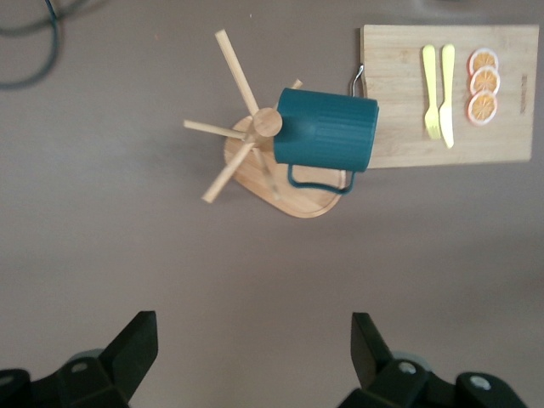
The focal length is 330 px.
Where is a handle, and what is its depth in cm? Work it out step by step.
Pixel: (429, 55)
Edge pixels: (429, 44), (429, 96)
Size in pixels = 96 − 44 = 52 px
Physical size ≈ 8.7 cm
Depth = focal length × physical size ÷ size in pixels = 330 × 8.7 ÷ 52 = 55.2 cm
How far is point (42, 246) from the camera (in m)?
0.536
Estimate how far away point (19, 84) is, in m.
0.504
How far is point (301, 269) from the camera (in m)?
0.599
